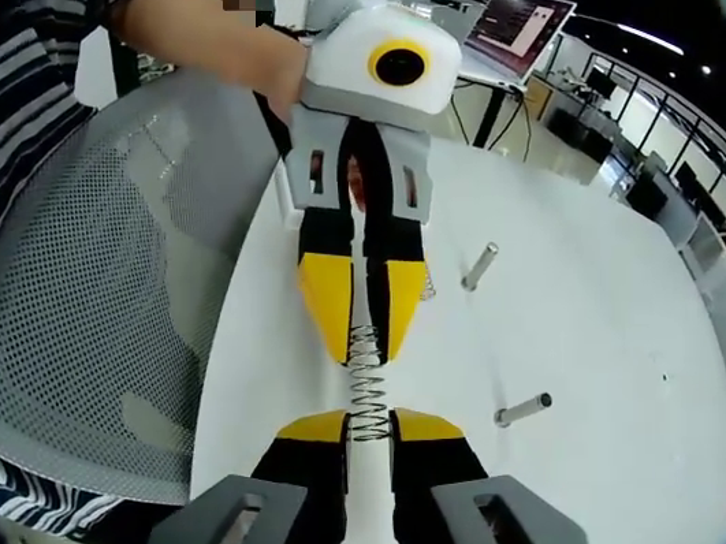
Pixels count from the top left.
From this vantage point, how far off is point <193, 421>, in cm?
17.9 cm.
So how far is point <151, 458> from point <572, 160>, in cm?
468.7 cm.
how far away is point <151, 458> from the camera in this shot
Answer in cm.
12.3 cm.
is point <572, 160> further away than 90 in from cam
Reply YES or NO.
YES.
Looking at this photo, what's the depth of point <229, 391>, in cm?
18.2 cm.
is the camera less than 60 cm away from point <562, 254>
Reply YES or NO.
YES.
